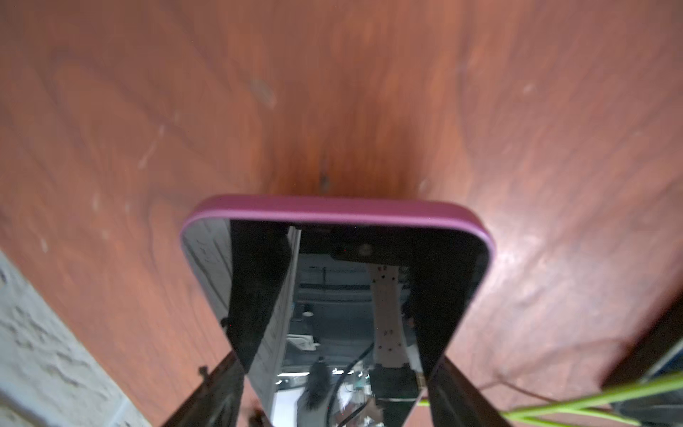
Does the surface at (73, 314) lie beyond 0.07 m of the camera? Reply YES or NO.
YES

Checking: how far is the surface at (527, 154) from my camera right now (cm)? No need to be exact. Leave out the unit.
7

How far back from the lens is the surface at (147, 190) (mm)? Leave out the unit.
89

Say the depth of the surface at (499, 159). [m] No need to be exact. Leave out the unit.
0.07

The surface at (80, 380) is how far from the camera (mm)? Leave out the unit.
155

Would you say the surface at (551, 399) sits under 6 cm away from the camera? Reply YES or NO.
NO

